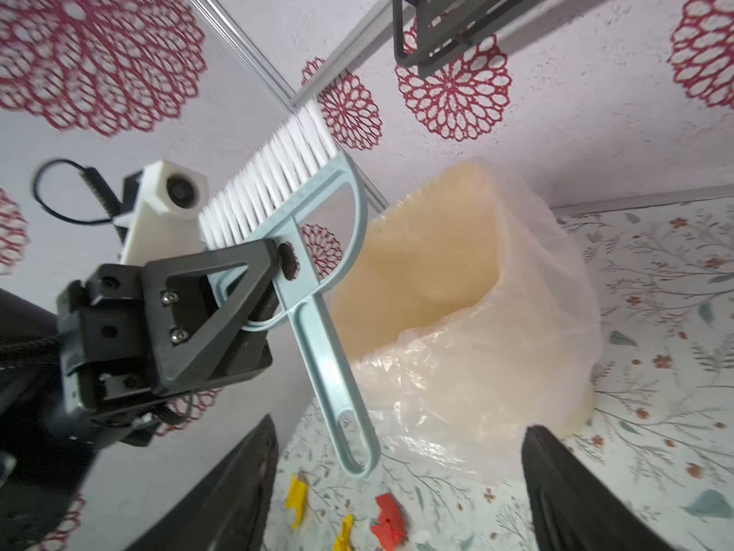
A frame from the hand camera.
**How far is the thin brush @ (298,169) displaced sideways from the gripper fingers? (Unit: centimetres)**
left: 5.0 centimetres

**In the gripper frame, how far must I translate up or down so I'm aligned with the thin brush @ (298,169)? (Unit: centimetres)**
up: 5.9 centimetres

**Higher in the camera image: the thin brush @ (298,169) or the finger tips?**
the thin brush @ (298,169)

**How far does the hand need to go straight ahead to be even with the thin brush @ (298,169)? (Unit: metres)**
0.100 metres

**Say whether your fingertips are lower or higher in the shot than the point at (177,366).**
lower

